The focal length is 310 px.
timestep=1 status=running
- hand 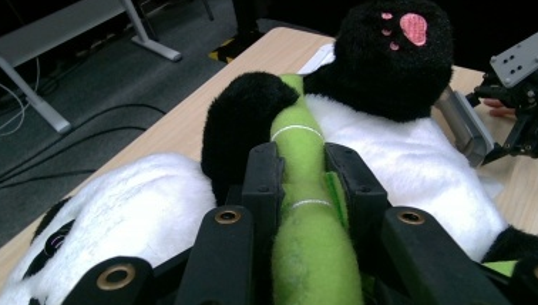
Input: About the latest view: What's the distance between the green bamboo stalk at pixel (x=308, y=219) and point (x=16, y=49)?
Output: 7.0 feet.
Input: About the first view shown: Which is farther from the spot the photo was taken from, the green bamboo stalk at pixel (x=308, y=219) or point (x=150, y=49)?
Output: Point (x=150, y=49).
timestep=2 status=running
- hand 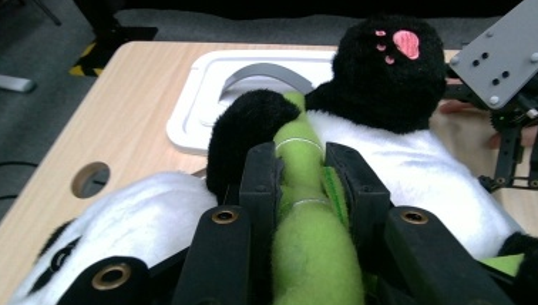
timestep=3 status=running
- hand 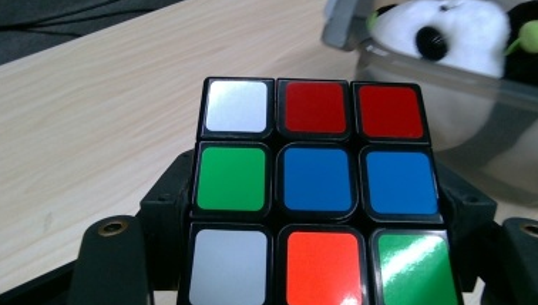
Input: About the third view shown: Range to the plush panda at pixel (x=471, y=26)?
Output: 0.7 feet.
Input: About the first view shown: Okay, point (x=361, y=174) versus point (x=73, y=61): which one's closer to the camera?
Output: Point (x=361, y=174).
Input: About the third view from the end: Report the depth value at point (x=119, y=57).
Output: 6.8 feet.
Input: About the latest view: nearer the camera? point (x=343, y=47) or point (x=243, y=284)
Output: Point (x=243, y=284).
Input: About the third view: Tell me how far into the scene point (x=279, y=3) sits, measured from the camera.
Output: 1.4 feet.
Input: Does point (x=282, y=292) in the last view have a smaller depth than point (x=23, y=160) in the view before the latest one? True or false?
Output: True.
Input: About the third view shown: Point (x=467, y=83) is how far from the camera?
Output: 0.5 feet.
